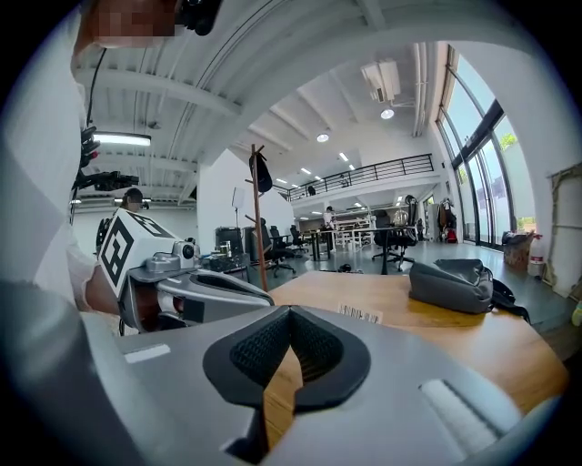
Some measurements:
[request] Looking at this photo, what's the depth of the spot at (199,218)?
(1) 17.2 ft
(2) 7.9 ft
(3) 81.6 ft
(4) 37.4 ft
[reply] (2) 7.9 ft
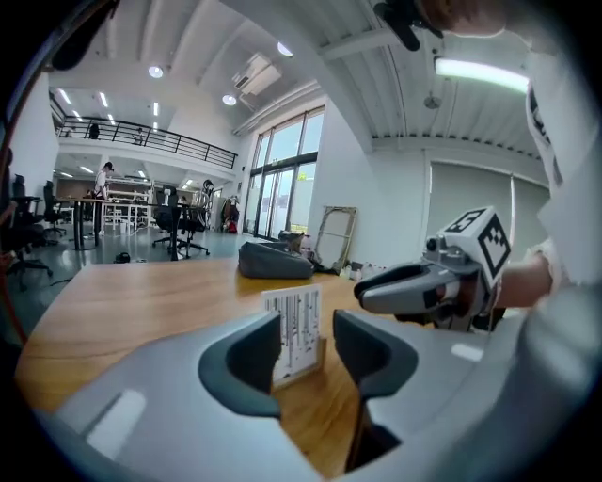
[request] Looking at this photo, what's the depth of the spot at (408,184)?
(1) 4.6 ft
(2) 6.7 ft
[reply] (2) 6.7 ft
